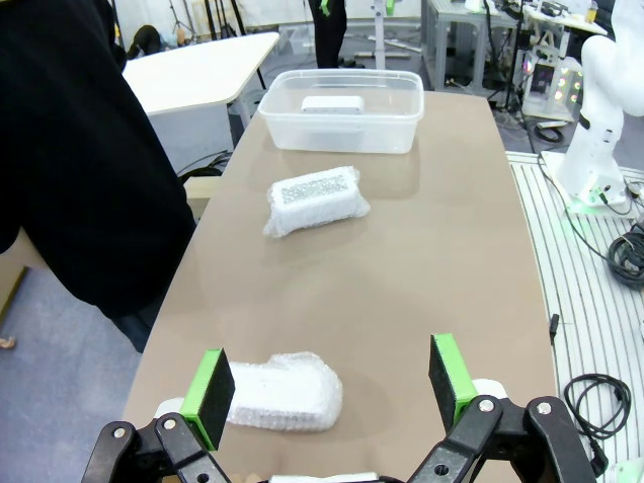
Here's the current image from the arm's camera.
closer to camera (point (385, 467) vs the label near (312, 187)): point (385, 467)
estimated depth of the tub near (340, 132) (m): 0.70
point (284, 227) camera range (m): 0.60
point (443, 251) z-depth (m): 0.57
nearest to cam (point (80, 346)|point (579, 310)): point (579, 310)
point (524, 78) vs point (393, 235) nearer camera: point (393, 235)
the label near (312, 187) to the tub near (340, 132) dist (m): 0.16
